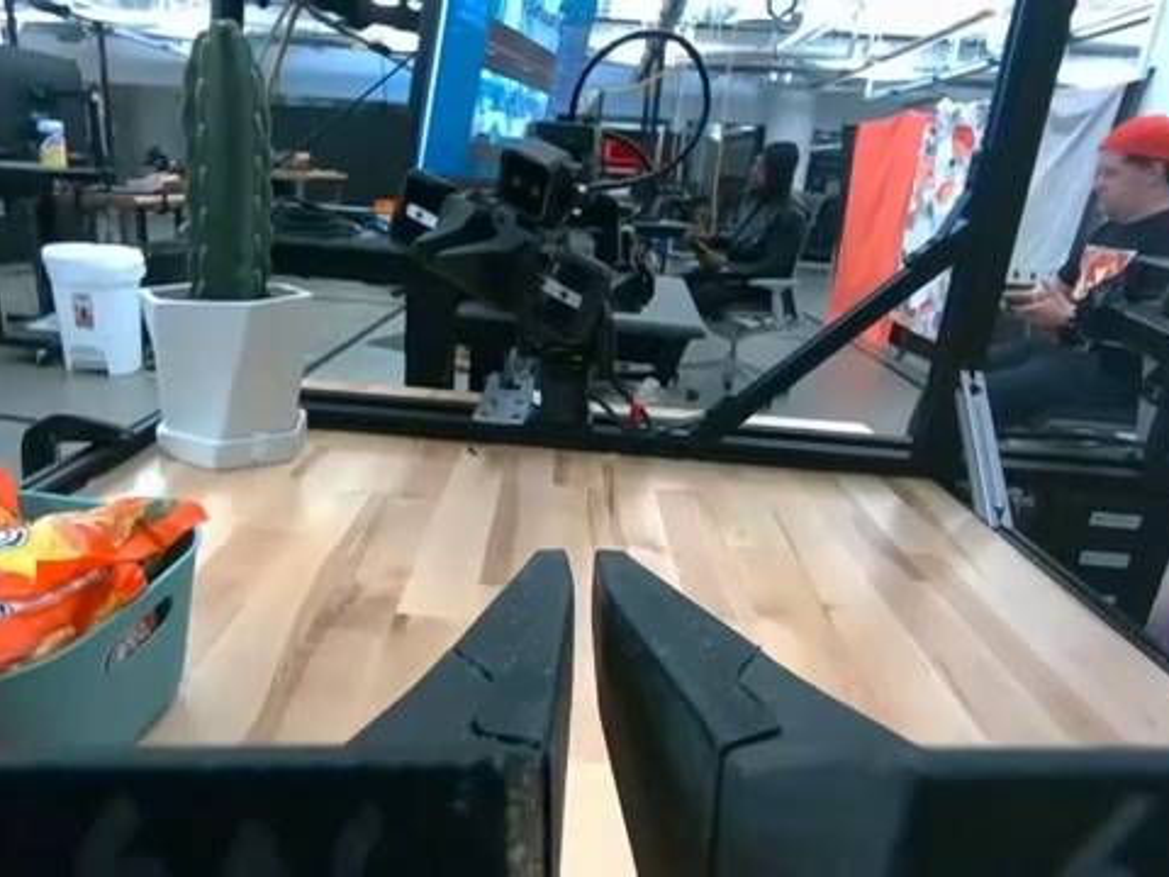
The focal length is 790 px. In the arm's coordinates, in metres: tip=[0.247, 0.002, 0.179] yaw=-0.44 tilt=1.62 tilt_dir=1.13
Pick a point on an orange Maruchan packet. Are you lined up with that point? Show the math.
Orange Maruchan packet: pixel (8, 634)
Where the gripper would land, going straight down: below the image
Error right in the image: about -0.171 m
Error up in the image: about 0.133 m
Image right, in the arm's axes = (cos(yaw), sin(yaw)) = (cos(-0.44), sin(-0.44)) = (0.905, -0.426)
Image up, in the arm's axes = (-sin(yaw), cos(yaw)) = (0.426, 0.905)
Move = error right * image right + error up * image up = -0.171 * (0.905, -0.426) + 0.133 * (0.426, 0.905) = (-0.098, 0.193) m
Target = tip + move = (0.247, 0.002) + (-0.098, 0.193) = (0.149, 0.195) m
Distance to move = sqrt((-0.098)^2 + 0.193^2) = 0.216 m
Lined up (within 0.02 m)? 0.216 >= 0.02, so no
